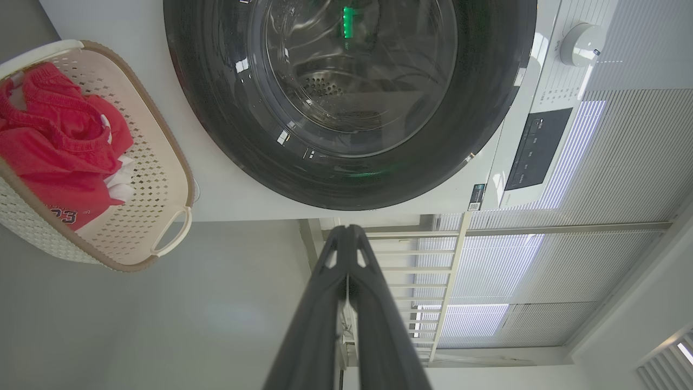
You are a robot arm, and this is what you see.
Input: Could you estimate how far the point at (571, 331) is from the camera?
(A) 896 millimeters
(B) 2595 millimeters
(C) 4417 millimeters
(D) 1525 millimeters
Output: B
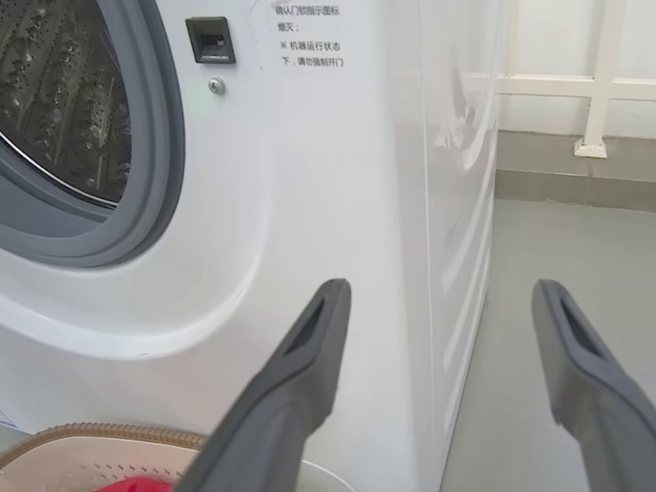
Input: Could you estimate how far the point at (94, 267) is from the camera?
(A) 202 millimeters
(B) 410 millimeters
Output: B
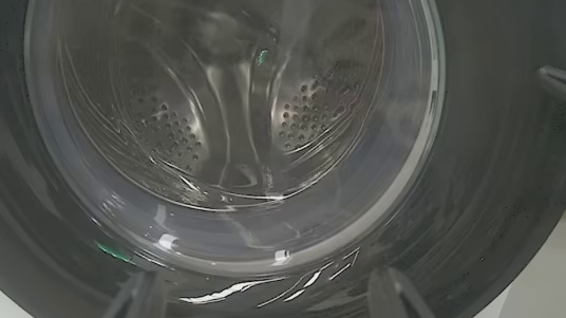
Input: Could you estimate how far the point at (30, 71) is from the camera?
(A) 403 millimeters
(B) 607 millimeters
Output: A
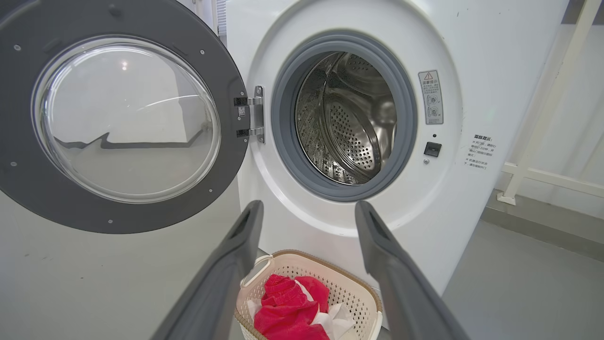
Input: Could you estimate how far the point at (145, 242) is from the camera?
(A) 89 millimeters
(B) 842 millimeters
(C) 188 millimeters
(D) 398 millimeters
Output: B
